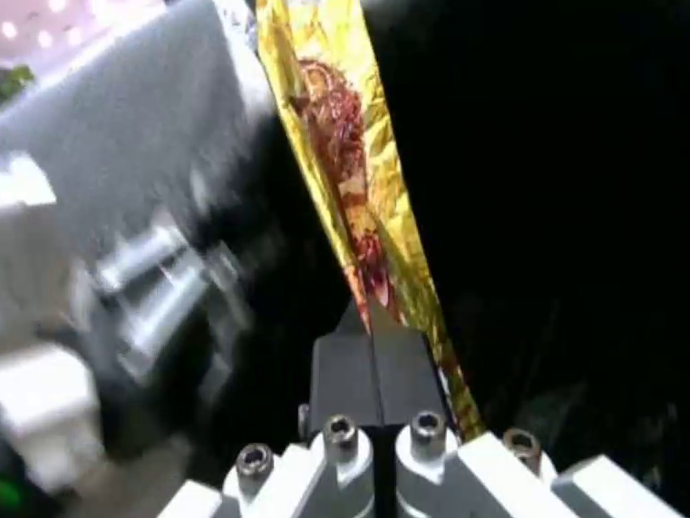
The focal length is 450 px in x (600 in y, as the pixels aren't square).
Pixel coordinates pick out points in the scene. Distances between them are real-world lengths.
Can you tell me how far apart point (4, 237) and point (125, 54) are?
0.375 metres

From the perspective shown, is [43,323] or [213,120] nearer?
[43,323]

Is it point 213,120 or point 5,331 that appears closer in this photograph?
point 5,331

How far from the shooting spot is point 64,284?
0.171m

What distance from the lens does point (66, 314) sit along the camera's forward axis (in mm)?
172

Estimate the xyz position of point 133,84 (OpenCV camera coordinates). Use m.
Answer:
(-0.226, -0.140, 0.470)

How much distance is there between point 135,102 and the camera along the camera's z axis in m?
0.471

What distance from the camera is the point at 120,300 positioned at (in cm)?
18.9

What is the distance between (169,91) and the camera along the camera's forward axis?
0.473 m

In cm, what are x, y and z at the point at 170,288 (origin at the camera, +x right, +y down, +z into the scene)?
(-7.8, 1.0, 19.6)

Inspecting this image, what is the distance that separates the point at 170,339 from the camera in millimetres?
187

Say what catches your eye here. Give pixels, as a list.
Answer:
- gold snack wrapper [340, 141]

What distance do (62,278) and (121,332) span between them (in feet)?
0.089

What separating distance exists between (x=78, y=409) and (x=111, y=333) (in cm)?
2.6

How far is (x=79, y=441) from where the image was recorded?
16.9 centimetres

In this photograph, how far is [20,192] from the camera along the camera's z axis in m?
0.158

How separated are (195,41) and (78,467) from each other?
38.7cm
